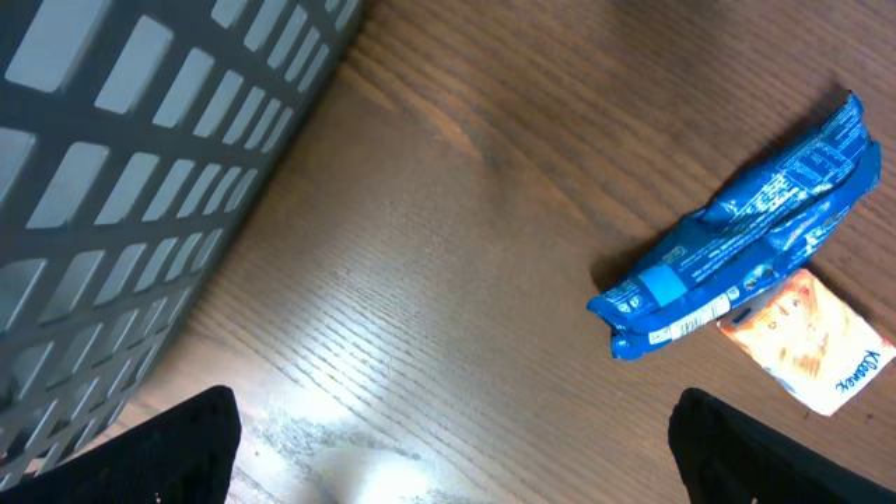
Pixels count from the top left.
Q: To get the tool pointing straight at the grey basket at (160,90), which way do I go and by how much in meters? Reply in plain English.
A: Jog 0.085m to the left and 0.057m up.
Q: lateral delta fingertips to the small orange packet at (798,329)
Use meters. Reply in plain English.
A: 0.194m to the right, more or less.
Q: Question for the scene: gripper goes 0.4m ahead in its facing direction — is the blue packet at (735,247) still beyond it? Write 1 for yes and 0 for no.
A: 0
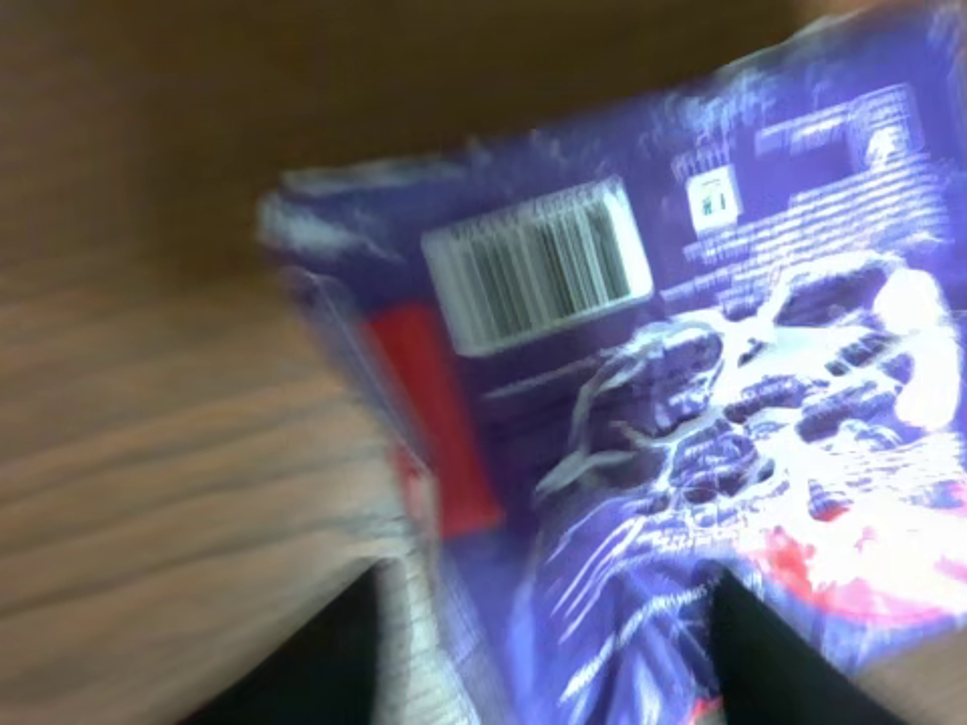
Q: To get the tool pointing straight at the purple snack packet at (659,305), which way do I go and by how much in meters? Reply in plain English.
A: Jog 0.020m to the right and 0.035m up.
